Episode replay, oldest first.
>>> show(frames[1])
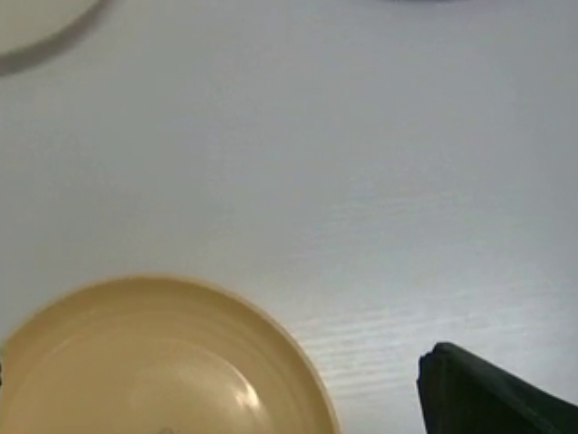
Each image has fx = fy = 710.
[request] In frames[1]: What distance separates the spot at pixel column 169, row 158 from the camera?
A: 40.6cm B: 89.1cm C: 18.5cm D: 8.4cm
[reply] A
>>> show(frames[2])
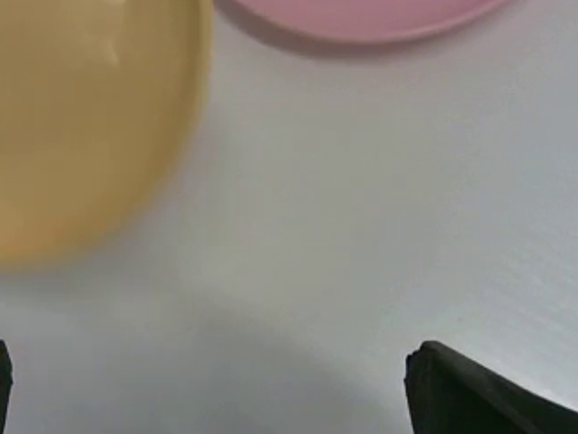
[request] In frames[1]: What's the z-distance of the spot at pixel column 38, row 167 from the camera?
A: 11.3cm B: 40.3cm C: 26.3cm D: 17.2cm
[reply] B
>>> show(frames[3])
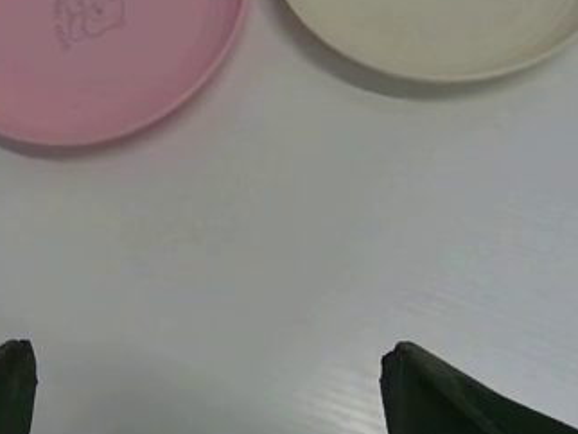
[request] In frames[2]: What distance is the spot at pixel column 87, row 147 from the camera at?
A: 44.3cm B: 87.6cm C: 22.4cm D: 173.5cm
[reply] C
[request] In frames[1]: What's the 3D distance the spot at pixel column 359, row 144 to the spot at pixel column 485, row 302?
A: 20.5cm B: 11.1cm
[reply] B
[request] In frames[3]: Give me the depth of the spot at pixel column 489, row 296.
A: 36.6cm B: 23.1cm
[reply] A
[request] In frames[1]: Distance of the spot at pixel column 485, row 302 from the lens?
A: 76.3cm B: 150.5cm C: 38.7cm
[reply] C
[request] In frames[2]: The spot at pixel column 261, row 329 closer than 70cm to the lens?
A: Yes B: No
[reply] A
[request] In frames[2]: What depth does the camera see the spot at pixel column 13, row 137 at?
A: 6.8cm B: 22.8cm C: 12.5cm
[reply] B
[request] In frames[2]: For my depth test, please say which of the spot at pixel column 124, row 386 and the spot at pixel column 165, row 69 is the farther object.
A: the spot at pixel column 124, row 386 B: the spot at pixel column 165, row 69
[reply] A
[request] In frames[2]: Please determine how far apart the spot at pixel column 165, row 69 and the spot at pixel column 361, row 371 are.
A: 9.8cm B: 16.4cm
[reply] B
